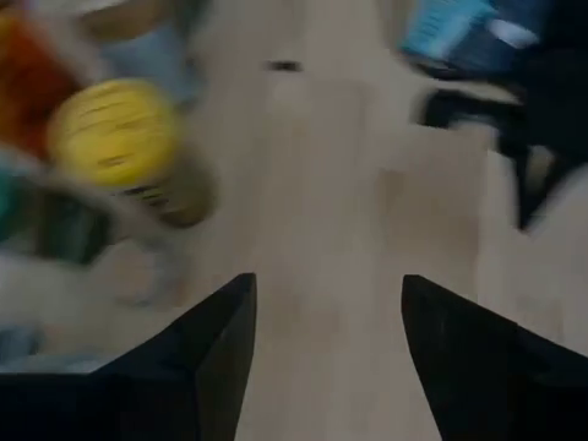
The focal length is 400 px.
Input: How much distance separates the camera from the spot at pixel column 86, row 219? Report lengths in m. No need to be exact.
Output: 0.23 meters
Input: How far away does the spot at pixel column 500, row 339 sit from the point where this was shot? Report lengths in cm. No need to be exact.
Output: 7 centimeters
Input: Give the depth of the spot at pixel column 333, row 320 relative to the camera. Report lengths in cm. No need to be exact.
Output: 39 centimeters
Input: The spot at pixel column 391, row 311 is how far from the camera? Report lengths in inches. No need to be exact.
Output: 16 inches
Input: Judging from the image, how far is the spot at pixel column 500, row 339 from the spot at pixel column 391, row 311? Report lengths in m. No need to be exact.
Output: 0.34 meters
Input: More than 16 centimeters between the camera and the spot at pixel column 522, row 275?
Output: yes
